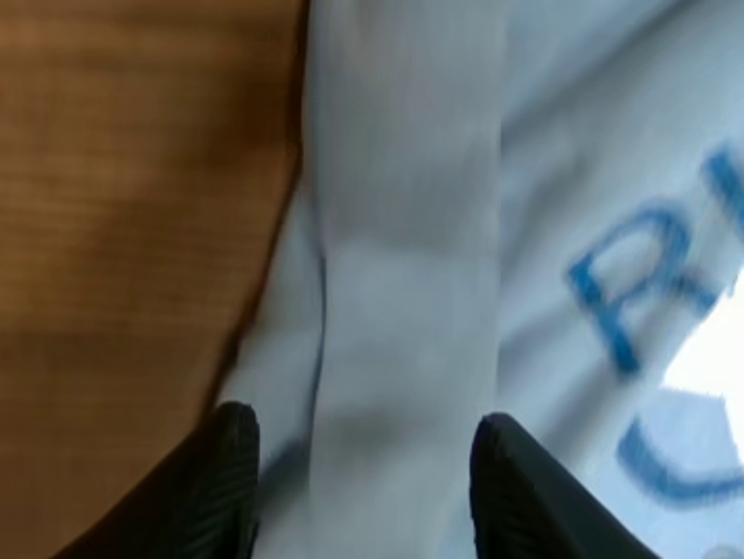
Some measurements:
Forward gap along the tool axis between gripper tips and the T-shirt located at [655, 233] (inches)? Projected onto the approach axis, the distance from the fingertips to the T-shirt located at [655, 233] comes to 2.2 in.
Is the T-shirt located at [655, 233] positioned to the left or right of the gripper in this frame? In the photo, the T-shirt located at [655, 233] is found to the right of the gripper.
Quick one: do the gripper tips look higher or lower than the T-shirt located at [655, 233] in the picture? The gripper tips are lower in the picture.
